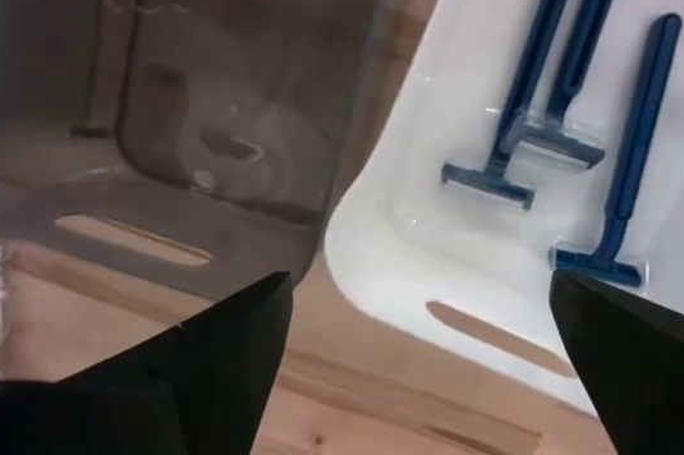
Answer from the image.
<question>Moving the white bin near [407, 269] toward the grey bin near [178, 137]: is that a move to the left or to the right in this view?</question>
<answer>Left.</answer>
<question>Compared to the grey bin near [178, 137], is the white bin near [407, 269] down or up on screen?</question>
<answer>Down.</answer>
